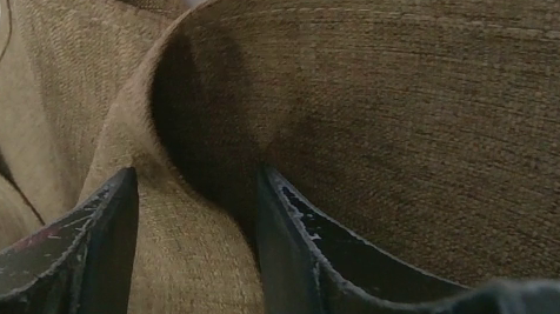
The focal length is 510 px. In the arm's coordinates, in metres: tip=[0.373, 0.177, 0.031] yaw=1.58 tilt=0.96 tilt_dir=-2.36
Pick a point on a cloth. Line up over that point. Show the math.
Cloth: pixel (475, 111)
Going straight down, the gripper lands at: (197, 178)
Error right in the image ~ 0.069 m
Error up in the image ~ 0.031 m
Image right, in the arm's axes = (cos(yaw), sin(yaw)) = (cos(1.58), sin(1.58)) = (-0.009, 1.000)
Image up, in the arm's axes = (-sin(yaw), cos(yaw)) = (-1.000, -0.009)
Move = error right * image right + error up * image up = 0.069 * (-0.009, 1.000) + 0.031 * (-1.000, -0.009) = (-0.032, 0.069) m
Goal = tip + move = (0.373, 0.177) + (-0.032, 0.069) = (0.341, 0.246) m
Distance to move = sqrt((-0.032)**2 + 0.069**2) = 0.076 m
Lined up before moving (within 0.02 m)? 0.076 >= 0.02, so no
